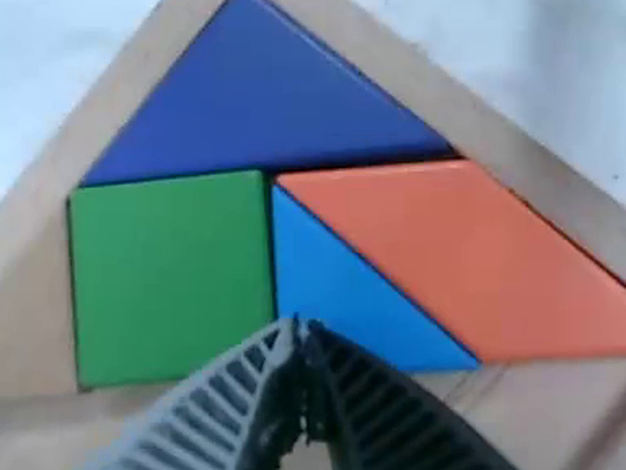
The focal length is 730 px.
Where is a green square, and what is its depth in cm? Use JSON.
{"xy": [170, 281], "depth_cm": 12.7}
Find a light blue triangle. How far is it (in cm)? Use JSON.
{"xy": [346, 296], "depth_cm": 12.4}
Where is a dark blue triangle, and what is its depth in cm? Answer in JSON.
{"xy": [256, 85], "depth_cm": 13.0}
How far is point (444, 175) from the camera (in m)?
0.124
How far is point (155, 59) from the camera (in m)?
0.133
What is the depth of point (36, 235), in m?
0.133
